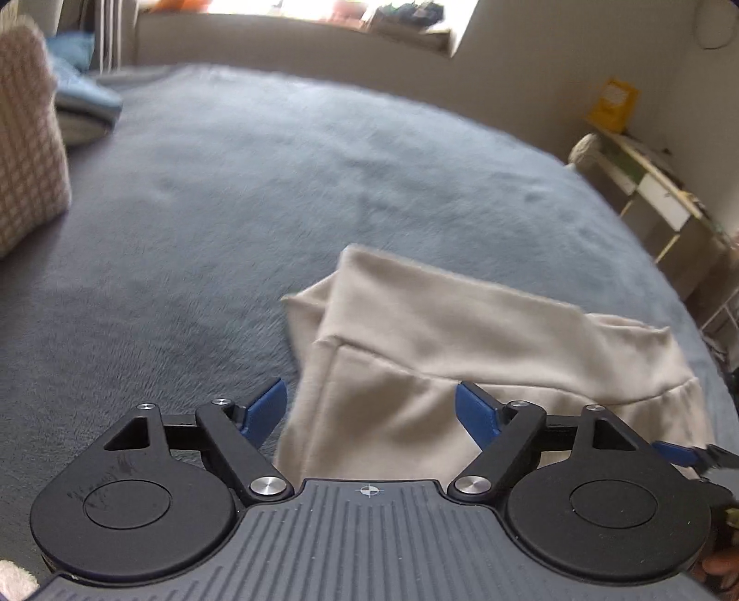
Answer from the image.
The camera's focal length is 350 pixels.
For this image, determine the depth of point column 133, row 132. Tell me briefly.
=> In this image, the depth of point column 133, row 132 is roughly 34 centimetres.
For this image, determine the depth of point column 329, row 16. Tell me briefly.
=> In this image, the depth of point column 329, row 16 is roughly 125 centimetres.
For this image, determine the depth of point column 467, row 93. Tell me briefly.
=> In this image, the depth of point column 467, row 93 is roughly 126 centimetres.
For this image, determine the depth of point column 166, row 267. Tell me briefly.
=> In this image, the depth of point column 166, row 267 is roughly 22 centimetres.
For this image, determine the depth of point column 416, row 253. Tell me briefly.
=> In this image, the depth of point column 416, row 253 is roughly 32 centimetres.
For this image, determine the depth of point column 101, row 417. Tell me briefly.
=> In this image, the depth of point column 101, row 417 is roughly 14 centimetres.
